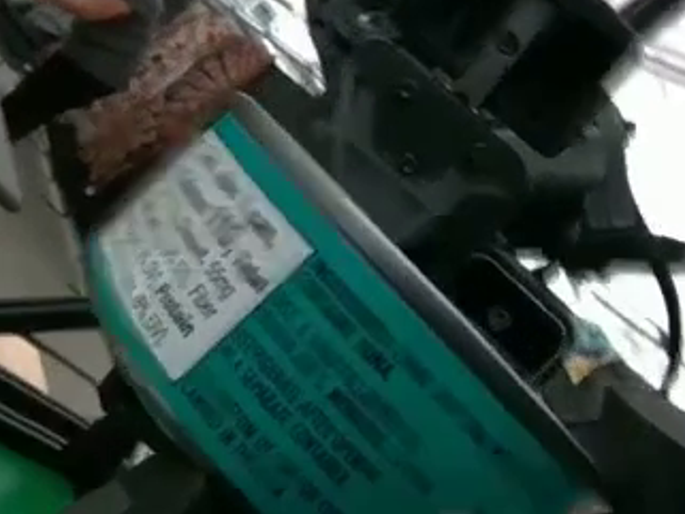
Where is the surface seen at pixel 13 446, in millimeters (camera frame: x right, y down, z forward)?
(-256, 149, 543)

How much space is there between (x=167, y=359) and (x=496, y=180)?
12.1cm

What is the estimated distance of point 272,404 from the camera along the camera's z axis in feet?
0.27

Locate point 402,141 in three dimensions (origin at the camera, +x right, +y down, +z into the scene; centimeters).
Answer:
(1.6, -2.9, 18.0)

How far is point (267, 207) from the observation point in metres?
0.09

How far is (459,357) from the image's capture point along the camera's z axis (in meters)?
0.08

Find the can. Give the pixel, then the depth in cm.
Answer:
(327,378), 8.1 cm

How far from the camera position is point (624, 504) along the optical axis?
0.09 meters

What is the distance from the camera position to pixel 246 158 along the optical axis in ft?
0.30

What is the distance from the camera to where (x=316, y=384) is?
8.1 cm

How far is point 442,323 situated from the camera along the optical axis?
0.262 feet

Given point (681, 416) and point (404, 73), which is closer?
point (681, 416)

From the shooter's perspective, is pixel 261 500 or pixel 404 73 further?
pixel 404 73

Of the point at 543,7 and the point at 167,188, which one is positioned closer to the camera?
the point at 167,188

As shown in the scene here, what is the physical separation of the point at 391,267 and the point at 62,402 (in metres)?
0.61

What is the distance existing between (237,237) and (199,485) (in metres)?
0.03

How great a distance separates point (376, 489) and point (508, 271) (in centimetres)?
14.9

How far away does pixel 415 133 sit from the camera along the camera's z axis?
0.18m
